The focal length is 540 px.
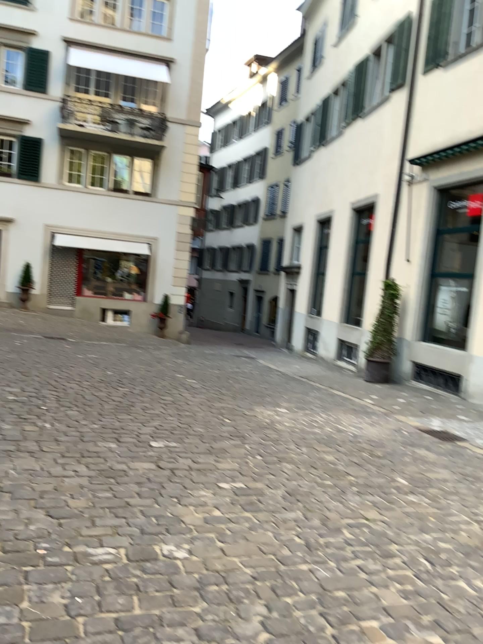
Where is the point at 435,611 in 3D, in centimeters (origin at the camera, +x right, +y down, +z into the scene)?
(87, 133, 240)

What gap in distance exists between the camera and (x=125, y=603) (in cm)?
216

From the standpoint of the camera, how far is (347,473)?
4293 mm

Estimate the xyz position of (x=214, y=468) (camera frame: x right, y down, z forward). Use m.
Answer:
(-0.20, 1.14, 4.00)

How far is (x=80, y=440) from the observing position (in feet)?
13.9

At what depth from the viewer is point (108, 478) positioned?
3.51 meters

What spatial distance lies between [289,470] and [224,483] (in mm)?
691

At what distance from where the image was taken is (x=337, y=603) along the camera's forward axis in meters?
2.36

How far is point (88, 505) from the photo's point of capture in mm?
3023

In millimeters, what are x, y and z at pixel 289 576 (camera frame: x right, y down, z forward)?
(230, 1233, 2535)

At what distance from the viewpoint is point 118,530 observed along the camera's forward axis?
276 cm

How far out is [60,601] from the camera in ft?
6.94

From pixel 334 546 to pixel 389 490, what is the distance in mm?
1221

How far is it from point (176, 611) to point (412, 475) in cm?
283

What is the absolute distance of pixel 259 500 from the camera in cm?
344
